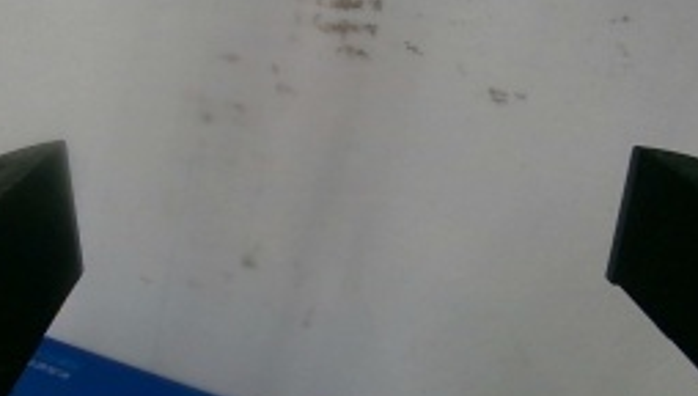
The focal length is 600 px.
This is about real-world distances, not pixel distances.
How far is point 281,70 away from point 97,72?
0.095 metres

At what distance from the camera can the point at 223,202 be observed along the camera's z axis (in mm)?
294

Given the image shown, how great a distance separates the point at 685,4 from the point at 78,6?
0.275 m

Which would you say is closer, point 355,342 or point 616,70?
point 616,70

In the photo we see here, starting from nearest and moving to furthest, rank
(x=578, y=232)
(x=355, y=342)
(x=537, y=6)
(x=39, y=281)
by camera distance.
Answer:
1. (x=39, y=281)
2. (x=537, y=6)
3. (x=578, y=232)
4. (x=355, y=342)

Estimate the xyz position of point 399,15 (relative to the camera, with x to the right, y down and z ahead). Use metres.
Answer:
(0.022, -0.083, 0.266)

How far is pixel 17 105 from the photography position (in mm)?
292

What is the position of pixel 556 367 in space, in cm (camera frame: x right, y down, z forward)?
(9.6, 7.8, 29.9)

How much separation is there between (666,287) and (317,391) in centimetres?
24.5

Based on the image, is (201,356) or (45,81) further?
(201,356)

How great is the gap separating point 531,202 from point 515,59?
65 mm

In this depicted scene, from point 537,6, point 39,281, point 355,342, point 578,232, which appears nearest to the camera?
point 39,281

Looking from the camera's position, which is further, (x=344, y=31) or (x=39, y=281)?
(x=344, y=31)

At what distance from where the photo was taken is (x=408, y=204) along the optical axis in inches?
11.29

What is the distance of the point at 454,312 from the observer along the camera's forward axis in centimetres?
29.7

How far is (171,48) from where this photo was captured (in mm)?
278

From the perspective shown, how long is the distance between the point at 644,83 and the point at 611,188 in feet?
0.154

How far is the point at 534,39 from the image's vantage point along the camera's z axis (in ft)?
0.868

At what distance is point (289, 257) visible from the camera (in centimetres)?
29.8

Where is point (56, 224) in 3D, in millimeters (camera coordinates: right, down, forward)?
(-45, 4, 87)

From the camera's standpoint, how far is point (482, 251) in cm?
28.9

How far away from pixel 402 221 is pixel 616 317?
10.5 cm

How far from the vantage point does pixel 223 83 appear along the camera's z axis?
28.0 centimetres
